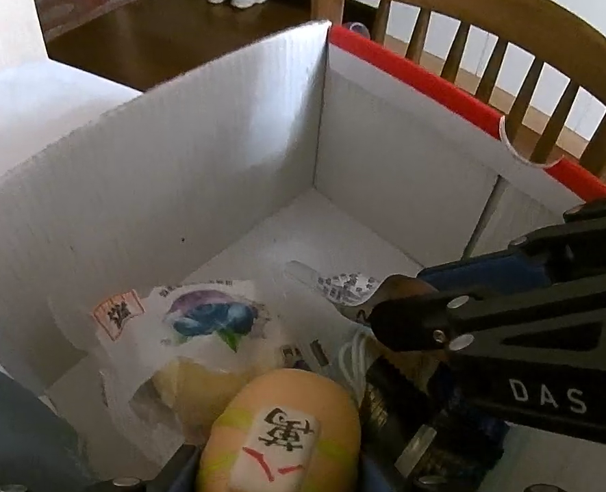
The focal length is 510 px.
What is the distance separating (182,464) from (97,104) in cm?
31.4

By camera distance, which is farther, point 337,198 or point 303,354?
point 337,198

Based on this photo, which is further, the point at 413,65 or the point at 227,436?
the point at 413,65

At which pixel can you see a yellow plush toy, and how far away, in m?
(277, 468), 0.115 m

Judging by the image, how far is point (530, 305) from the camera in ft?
0.364

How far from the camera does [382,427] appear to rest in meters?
0.162

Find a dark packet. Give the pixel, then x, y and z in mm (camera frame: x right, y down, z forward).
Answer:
(421, 427), at (41, 60, 162)

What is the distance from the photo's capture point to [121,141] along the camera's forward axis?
0.561 ft

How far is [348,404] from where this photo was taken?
0.141 m

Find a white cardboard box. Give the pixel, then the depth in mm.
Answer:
[120, 208], 187 mm

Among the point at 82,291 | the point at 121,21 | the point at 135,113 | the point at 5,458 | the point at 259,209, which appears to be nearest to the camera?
the point at 5,458

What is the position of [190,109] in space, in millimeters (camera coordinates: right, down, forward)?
(-43, -54, 190)

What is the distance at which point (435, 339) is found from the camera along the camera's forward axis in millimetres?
152

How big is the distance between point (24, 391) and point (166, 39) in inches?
82.73

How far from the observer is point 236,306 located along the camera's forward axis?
19.2 cm

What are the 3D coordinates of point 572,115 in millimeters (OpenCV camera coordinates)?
(919, -480, 1552)

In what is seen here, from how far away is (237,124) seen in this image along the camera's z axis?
0.710 feet

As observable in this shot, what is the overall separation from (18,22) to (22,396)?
1.147 meters

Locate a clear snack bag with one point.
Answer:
(195, 324)

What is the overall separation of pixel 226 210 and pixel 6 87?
0.917 feet

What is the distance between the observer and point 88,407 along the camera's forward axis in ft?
0.671
